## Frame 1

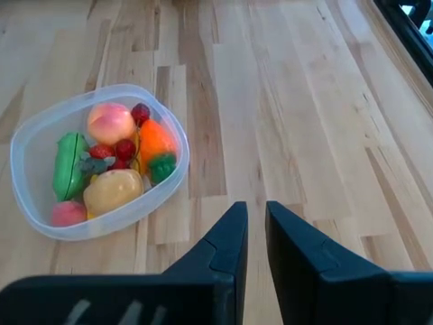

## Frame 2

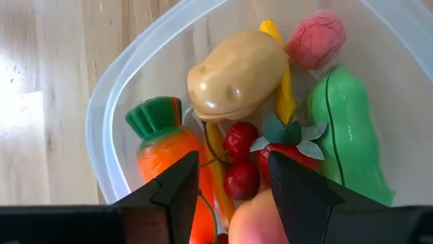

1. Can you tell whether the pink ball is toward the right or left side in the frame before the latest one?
left
